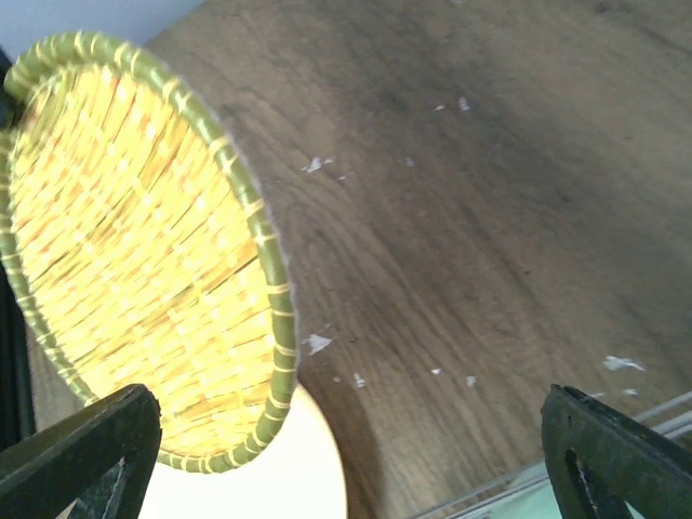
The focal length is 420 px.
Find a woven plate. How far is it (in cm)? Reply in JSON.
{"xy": [131, 271], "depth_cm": 17.5}
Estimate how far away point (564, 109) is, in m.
0.331
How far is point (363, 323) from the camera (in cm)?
31.1
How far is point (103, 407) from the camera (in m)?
0.079
